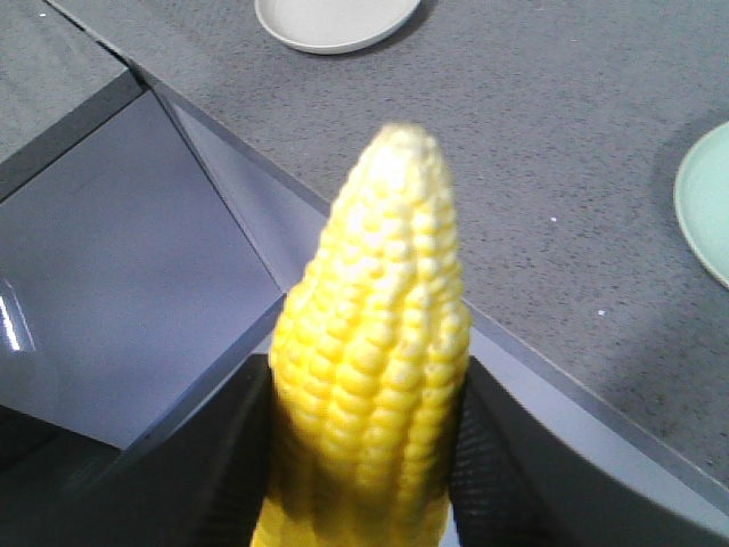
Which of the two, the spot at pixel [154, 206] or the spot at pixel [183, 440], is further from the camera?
The spot at pixel [154, 206]

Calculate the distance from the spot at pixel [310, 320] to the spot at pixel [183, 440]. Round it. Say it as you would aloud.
Three centimetres

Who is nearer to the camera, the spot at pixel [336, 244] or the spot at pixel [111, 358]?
The spot at pixel [336, 244]

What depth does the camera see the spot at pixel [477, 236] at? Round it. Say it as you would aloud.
Forty-eight centimetres

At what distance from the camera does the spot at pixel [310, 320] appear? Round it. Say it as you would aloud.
Ten centimetres

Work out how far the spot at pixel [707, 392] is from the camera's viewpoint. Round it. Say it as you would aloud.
Thirty-nine centimetres

